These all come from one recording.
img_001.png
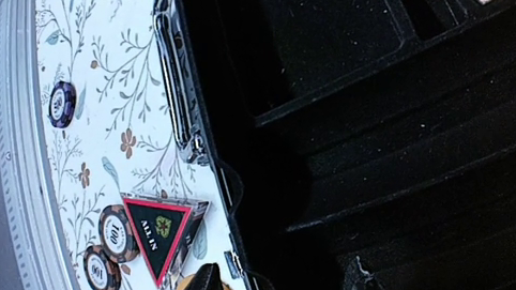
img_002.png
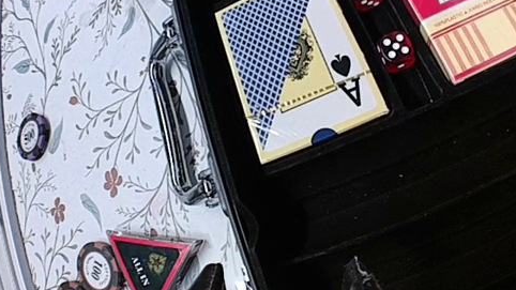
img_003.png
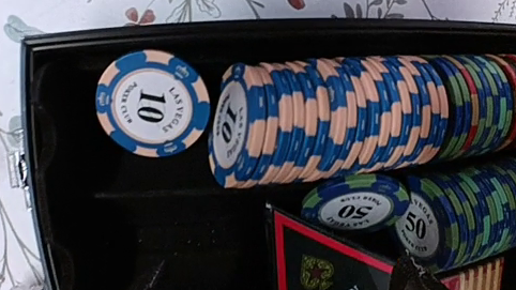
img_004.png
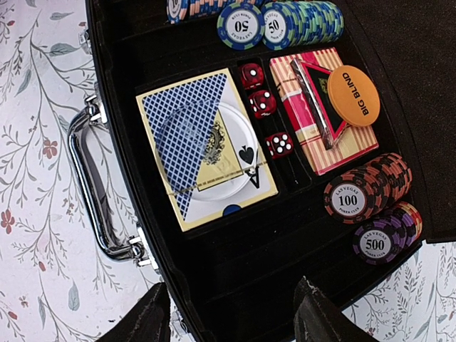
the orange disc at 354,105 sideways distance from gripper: Right: 9 cm.
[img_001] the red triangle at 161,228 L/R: Left.
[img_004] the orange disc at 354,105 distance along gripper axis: 10 cm.
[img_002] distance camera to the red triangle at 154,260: 19 cm.
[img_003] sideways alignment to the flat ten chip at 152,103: Left: 4 cm.
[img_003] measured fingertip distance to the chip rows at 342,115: 5 cm.
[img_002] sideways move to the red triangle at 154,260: Left: 7 cm.
